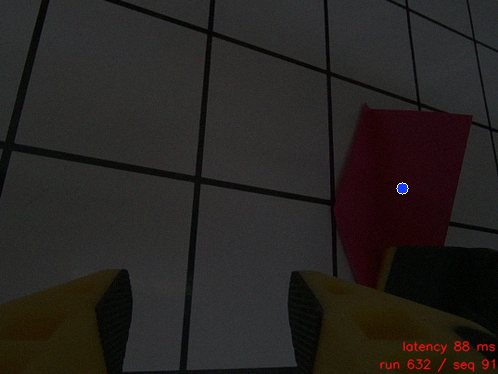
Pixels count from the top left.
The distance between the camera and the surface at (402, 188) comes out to 27.3 cm.
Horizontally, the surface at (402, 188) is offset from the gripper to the right.
